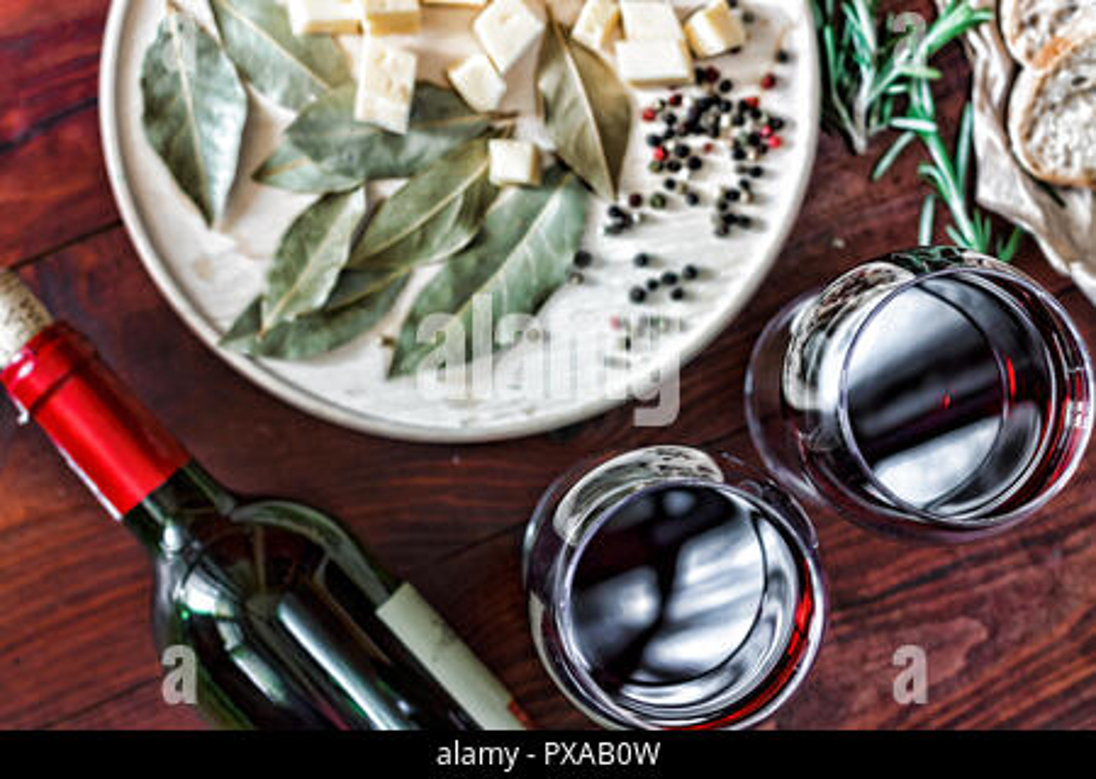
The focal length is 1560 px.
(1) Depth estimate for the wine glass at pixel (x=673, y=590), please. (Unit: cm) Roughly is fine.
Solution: 46
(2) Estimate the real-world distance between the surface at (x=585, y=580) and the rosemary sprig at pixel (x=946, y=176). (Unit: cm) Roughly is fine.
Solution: 18
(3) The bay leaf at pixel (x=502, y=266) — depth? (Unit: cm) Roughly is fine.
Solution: 50
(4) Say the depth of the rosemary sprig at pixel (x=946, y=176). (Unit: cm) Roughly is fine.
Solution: 51
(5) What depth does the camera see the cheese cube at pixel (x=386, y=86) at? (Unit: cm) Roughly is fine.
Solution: 49
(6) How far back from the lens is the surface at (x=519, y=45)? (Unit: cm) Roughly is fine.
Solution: 50
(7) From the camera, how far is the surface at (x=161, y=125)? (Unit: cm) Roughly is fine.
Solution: 49
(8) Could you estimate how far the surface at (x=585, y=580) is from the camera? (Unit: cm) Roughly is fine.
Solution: 45
